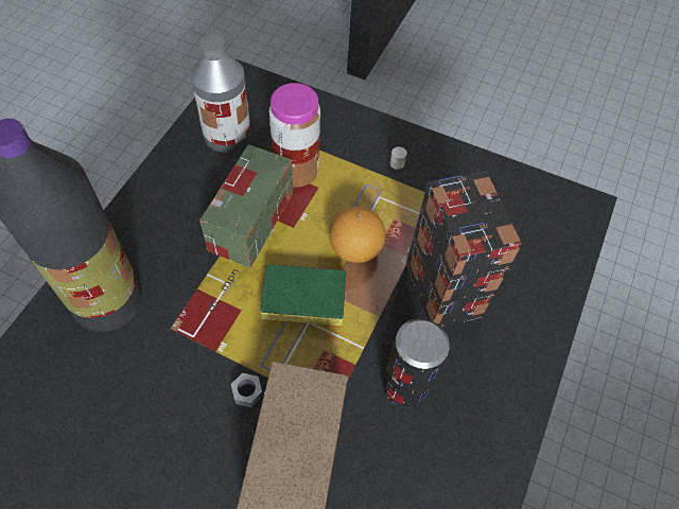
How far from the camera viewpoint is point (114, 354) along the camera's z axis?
0.745 metres

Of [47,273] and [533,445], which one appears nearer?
[47,273]

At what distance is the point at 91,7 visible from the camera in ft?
7.669

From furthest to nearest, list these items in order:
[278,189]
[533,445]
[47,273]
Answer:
[278,189] > [533,445] > [47,273]

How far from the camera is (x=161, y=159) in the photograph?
35.35 inches

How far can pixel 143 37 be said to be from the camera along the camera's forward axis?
226.5cm

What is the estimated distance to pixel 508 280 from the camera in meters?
0.821

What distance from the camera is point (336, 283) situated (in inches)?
30.62

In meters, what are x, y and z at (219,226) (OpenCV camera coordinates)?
(-0.145, -0.034, 0.755)

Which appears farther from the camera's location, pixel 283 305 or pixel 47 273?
pixel 283 305

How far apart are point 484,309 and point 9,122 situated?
0.544 m

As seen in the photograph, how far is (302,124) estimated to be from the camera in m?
0.775

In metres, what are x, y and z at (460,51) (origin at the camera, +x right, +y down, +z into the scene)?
(0.433, -0.726, 2.285)

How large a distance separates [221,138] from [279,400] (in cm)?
41.3

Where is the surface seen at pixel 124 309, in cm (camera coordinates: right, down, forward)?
(-25.6, 6.5, 74.3)

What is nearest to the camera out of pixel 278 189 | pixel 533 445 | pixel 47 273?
pixel 47 273

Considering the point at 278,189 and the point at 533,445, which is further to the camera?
the point at 278,189

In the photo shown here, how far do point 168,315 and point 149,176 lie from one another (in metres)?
0.222

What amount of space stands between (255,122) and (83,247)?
39.8cm

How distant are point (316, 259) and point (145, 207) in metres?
0.248

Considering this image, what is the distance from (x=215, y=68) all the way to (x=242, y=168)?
5.12 inches

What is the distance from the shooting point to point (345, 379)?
2.122 feet

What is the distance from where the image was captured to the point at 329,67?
222.1 cm
